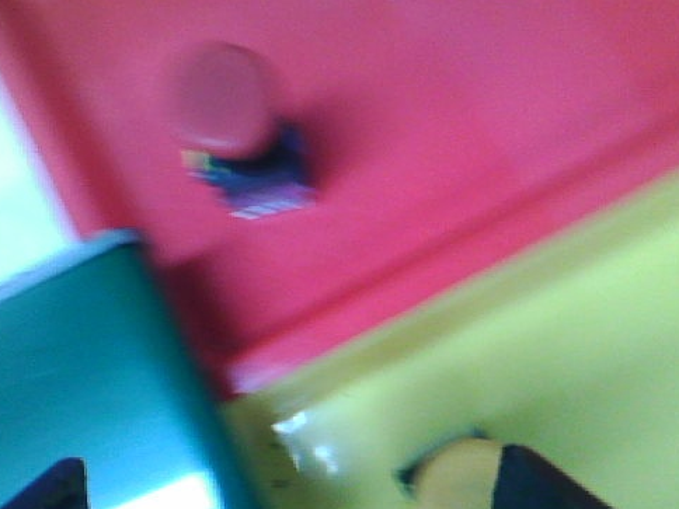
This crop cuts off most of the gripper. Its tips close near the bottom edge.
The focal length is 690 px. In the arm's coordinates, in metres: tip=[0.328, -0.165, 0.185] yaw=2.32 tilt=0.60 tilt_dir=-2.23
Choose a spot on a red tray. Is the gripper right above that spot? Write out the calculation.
Red tray: at (469, 124)
Spot straight below the gripper: (348, 489)
Offset right in the picture ≈ 0.055 m
Offset up in the picture ≈ 0.149 m
Picture right, in the arm's axes = (cos(yaw), sin(yaw)) = (cos(2.32), sin(2.32)) = (-0.681, 0.732)
Picture up, in the arm's axes = (-sin(yaw), cos(yaw)) = (-0.732, -0.681)
Move = offset right * picture right + offset up * picture up = 0.055 * (-0.681, 0.732) + 0.149 * (-0.732, -0.681) = (-0.147, -0.061) m
New position = tip + move = (0.328, -0.165) + (-0.147, -0.061) = (0.181, -0.226) m
Length of the move = sqrt((-0.147)^2 + (-0.061)^2) = 0.159 m
Lined up (within 0.02 m)? 0.159 >= 0.02, so no
